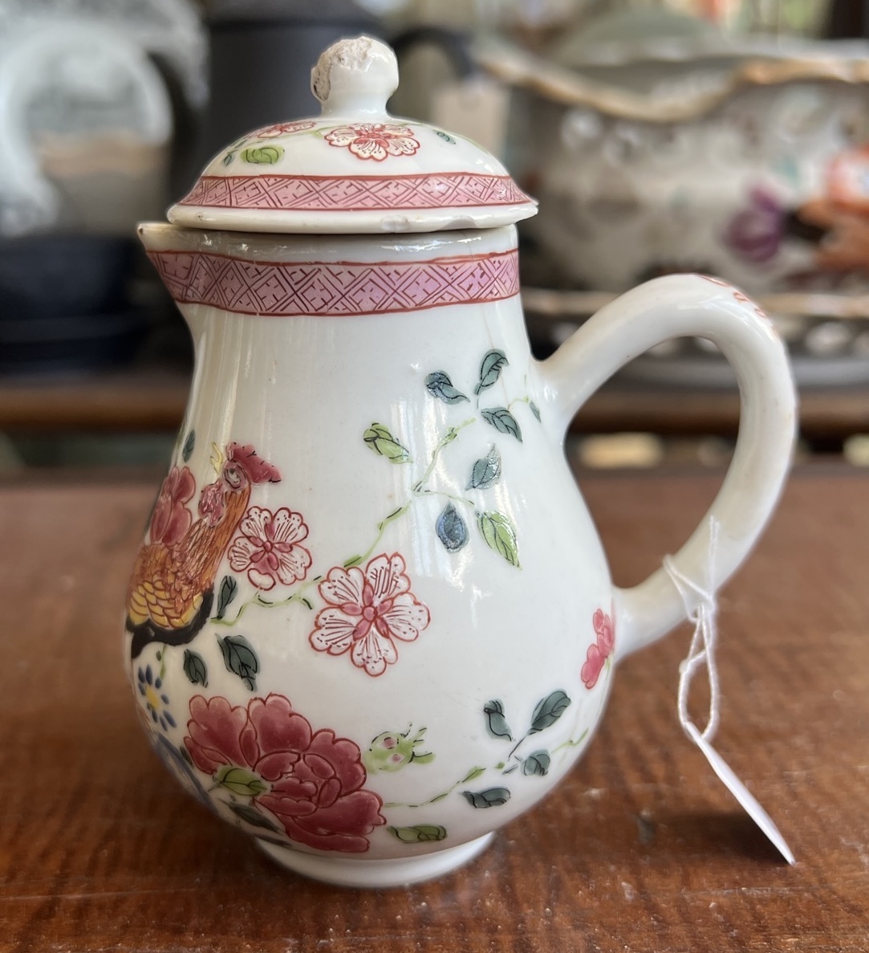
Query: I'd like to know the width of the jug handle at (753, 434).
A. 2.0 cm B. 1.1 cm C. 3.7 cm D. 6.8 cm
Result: C
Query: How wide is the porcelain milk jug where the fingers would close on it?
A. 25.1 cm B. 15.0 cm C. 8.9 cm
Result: C
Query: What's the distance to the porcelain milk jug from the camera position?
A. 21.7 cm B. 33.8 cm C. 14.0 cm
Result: A
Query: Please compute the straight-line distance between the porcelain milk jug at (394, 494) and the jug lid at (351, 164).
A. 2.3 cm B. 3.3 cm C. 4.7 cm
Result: C
